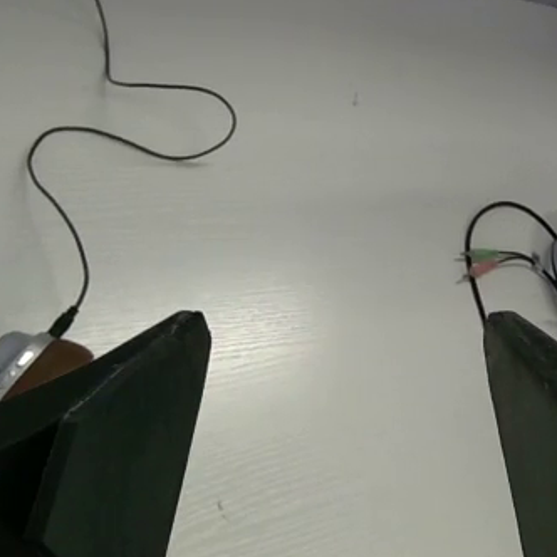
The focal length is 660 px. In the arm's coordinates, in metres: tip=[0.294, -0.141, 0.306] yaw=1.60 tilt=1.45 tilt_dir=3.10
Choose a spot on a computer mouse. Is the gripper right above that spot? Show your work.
Computer mouse: pixel (15, 363)
Spot straight below the gripper: (92, 516)
Offset right in the image ~ -0.061 m
Offset up in the image ~ 0.057 m
Image right, in the arm's axes = (cos(yaw), sin(yaw)) = (cos(1.60), sin(1.60)) = (-0.029, 1.000)
Image up, in the arm's axes = (-sin(yaw), cos(yaw)) = (-1.000, -0.029)
Move = offset right * image right + offset up * image up = -0.061 * (-0.029, 1.000) + 0.057 * (-1.000, -0.029) = (-0.055, -0.063) m
Target = tip + move = (0.294, -0.141) + (-0.055, -0.063) = (0.239, -0.204) m
Distance to move = sqrt((-0.055)**2 + (-0.063)**2) = 0.084 m
Lined up (within 0.02 m)? 0.084 >= 0.02, so no
